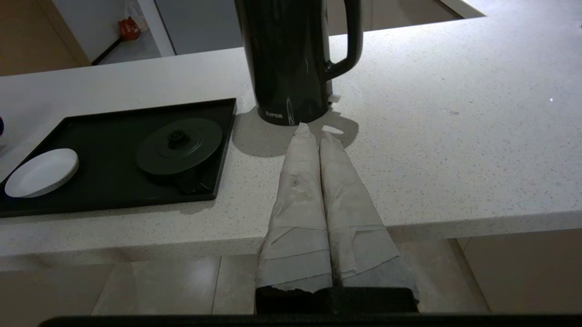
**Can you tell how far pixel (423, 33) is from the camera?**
That's 68.6 centimeters.

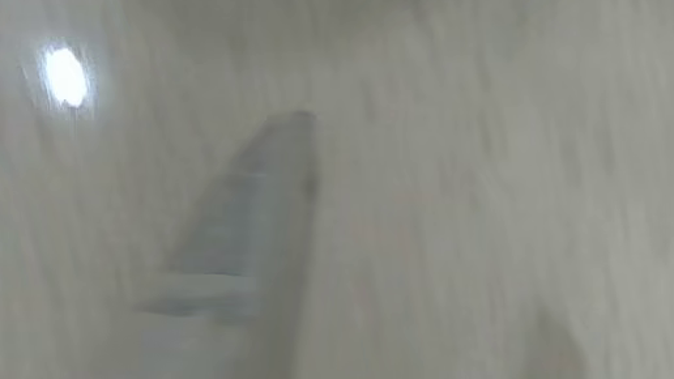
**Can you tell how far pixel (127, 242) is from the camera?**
That's 19.5 centimeters.

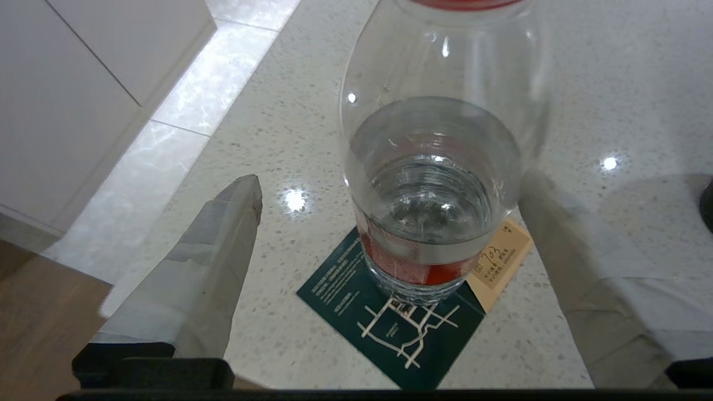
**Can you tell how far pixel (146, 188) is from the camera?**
That's 121.6 centimeters.

